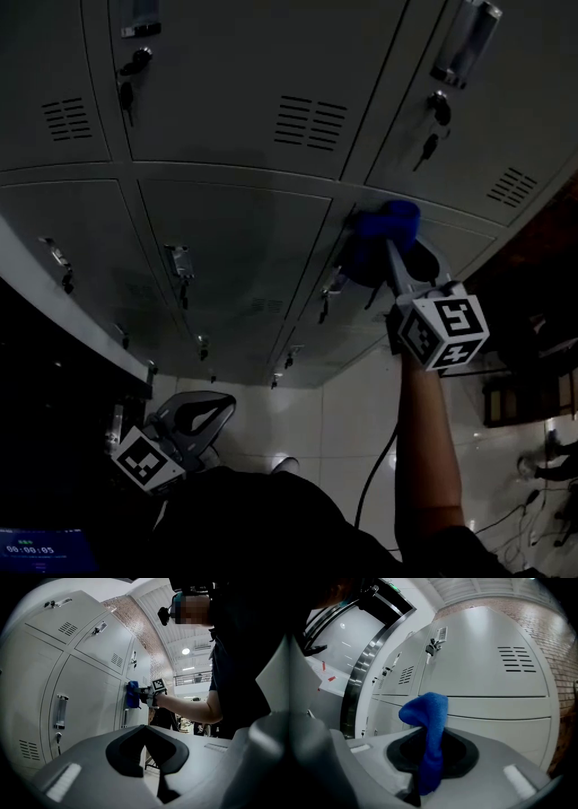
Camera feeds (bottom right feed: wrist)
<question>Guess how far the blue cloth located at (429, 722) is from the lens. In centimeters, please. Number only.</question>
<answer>9.5</answer>
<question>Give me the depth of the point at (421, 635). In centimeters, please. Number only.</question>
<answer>29.1</answer>
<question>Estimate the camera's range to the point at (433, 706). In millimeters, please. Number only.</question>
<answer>98</answer>
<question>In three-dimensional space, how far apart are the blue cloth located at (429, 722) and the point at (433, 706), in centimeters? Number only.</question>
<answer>2.6</answer>
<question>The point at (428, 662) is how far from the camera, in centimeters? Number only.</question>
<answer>18.4</answer>
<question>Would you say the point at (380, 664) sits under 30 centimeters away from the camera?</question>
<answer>no</answer>
